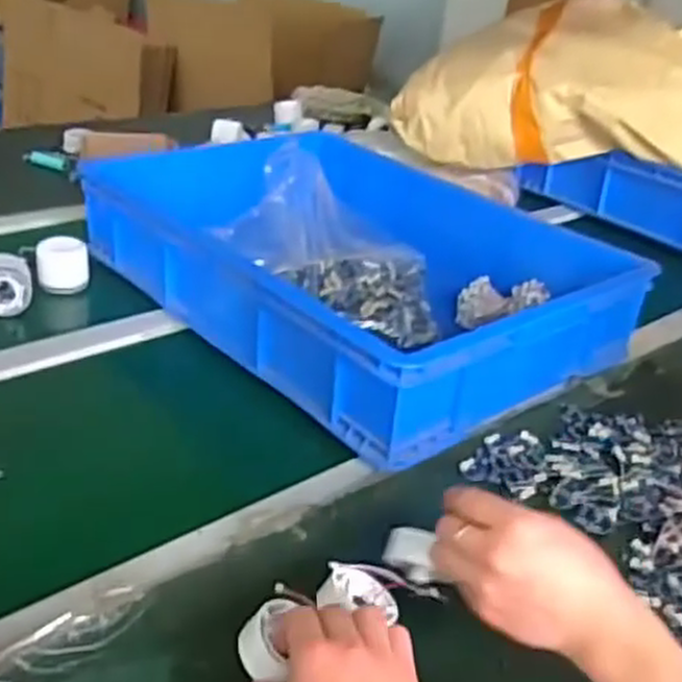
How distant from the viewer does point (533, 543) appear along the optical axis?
506 mm

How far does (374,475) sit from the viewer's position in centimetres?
74.0

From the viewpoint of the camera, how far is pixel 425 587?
0.61 meters

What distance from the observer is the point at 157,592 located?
590 millimetres

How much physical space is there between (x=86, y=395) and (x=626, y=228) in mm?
932

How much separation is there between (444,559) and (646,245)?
3.358 feet

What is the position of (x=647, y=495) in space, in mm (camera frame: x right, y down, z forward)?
(279, 141, 760)

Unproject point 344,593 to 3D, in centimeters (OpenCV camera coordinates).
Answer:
(0.3, 17.6, 58.3)

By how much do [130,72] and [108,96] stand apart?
110 millimetres

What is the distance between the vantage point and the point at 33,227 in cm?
113.2

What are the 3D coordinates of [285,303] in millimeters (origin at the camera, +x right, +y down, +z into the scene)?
(-53, -35, 795)

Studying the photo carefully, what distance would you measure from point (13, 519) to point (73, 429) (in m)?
0.13

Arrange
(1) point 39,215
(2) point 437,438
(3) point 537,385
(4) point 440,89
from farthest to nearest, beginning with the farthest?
(4) point 440,89 → (1) point 39,215 → (3) point 537,385 → (2) point 437,438

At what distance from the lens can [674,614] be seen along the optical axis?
2.118ft

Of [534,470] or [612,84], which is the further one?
[612,84]

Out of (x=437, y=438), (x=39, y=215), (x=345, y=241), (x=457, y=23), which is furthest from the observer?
(x=457, y=23)

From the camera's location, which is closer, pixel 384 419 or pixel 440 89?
pixel 384 419

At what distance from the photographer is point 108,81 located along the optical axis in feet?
8.93

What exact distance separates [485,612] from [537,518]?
2.62 inches

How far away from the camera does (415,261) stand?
102.3 centimetres

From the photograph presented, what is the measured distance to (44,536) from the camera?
0.69m

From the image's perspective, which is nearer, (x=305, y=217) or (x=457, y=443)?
(x=457, y=443)

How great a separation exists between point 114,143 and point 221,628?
0.95 m
